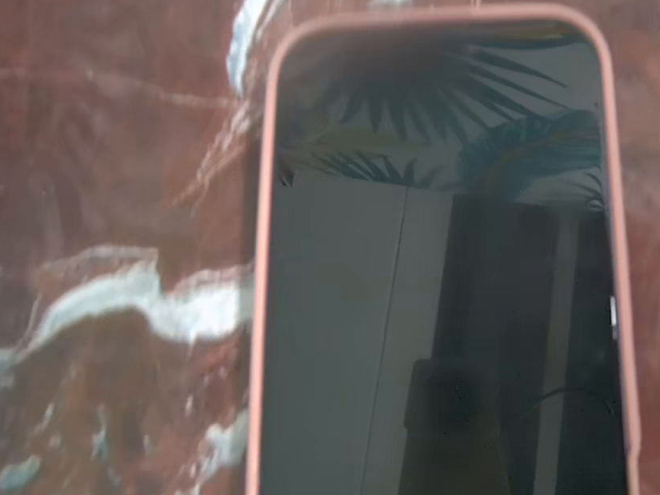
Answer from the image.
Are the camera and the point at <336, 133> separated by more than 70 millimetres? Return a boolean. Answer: true
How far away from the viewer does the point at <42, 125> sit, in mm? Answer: About 149 millimetres.
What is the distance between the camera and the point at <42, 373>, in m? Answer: 0.131 metres or so.
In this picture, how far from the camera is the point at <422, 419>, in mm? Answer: About 101 millimetres.
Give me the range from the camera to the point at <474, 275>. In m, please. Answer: Looks like 0.106 metres.
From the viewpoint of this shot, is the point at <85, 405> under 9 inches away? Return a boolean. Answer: true
